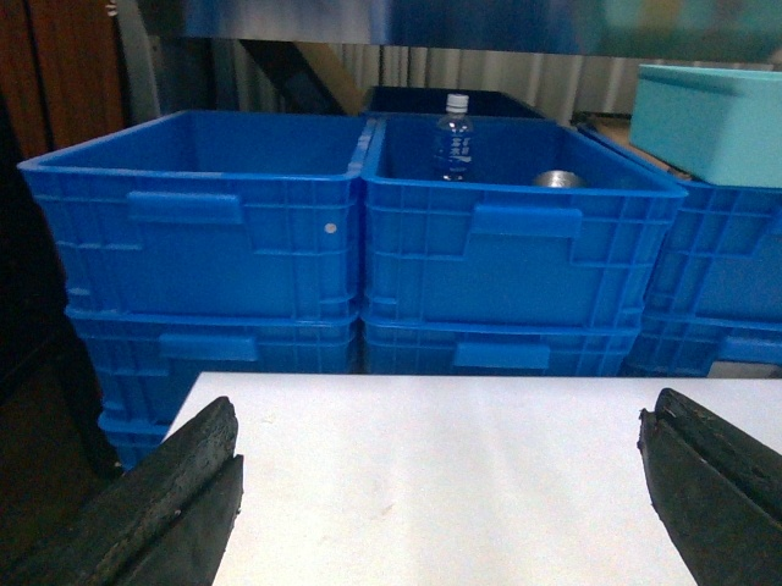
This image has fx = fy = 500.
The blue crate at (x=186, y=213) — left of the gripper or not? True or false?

true

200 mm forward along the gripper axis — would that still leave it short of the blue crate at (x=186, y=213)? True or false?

true

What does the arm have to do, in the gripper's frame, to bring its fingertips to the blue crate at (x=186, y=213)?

left 204 mm / down 87 mm / forward 359 mm

